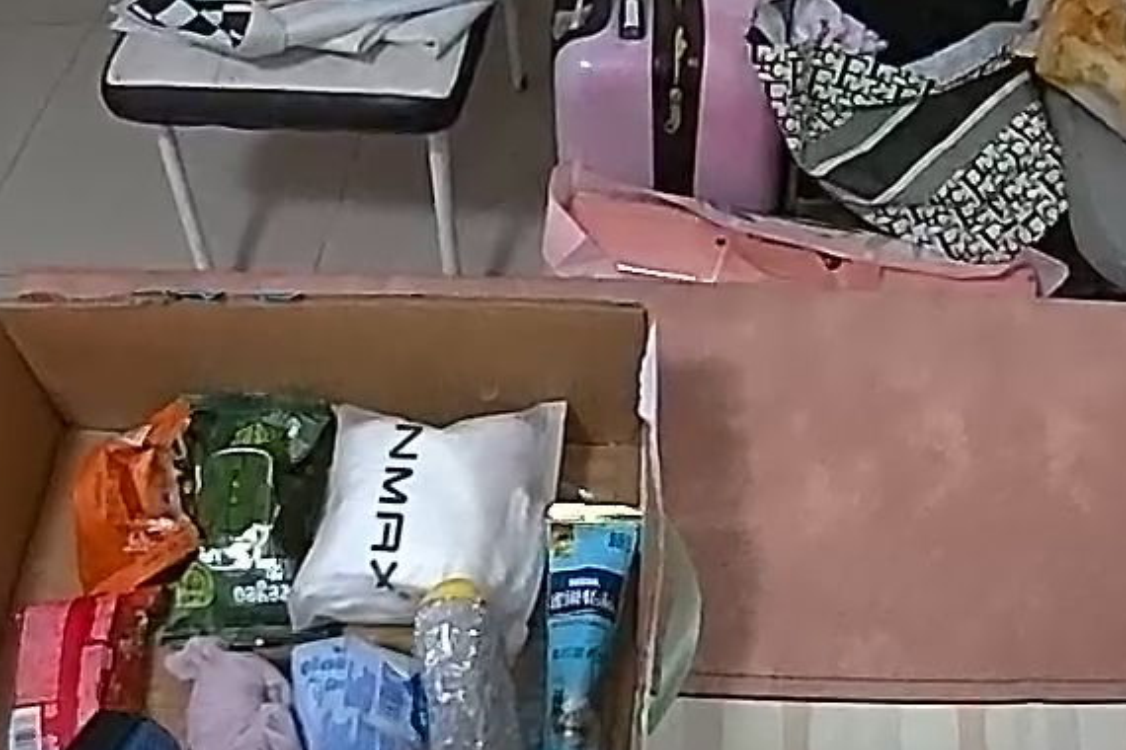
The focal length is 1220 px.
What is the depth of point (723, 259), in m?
1.22
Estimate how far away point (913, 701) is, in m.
0.56
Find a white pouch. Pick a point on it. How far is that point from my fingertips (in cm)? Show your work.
Where the fingertips would meet: at (695, 708), depth ≈ 12.9 cm
White pouch: at (425, 500), depth ≈ 53.7 cm
Ahead = object depth − fingertip depth = 53.7 − 12.9 = 40.8 cm
Right of the fingertips ≈ -11.7 cm
Down from the fingertips ≈ 2.1 cm
Straight-line distance = √(ahead² + right² + down²) = √(40.8² + (-11.7)² + 2.1²) = 42.5 cm
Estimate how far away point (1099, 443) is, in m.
0.64
